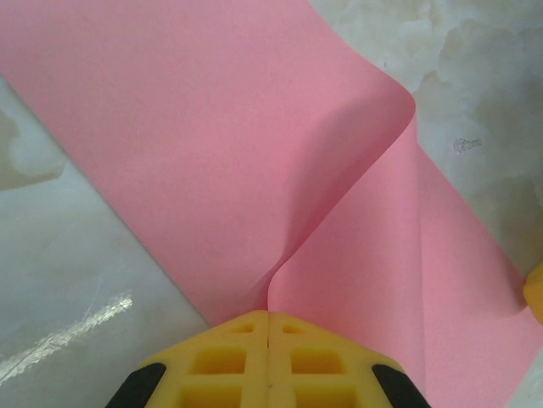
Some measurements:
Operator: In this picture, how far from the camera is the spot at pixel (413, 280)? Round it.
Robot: In camera coordinates, the spot at pixel (413, 280) has a depth of 11cm.
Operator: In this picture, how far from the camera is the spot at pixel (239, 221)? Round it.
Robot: In camera coordinates, the spot at pixel (239, 221) has a depth of 10cm.
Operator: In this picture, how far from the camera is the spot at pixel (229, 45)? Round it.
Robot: In camera coordinates, the spot at pixel (229, 45) has a depth of 11cm.
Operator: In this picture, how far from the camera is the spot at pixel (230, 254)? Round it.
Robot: In camera coordinates, the spot at pixel (230, 254) has a depth of 10cm.
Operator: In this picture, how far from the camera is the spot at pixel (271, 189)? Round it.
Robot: In camera coordinates, the spot at pixel (271, 189) has a depth of 10cm.
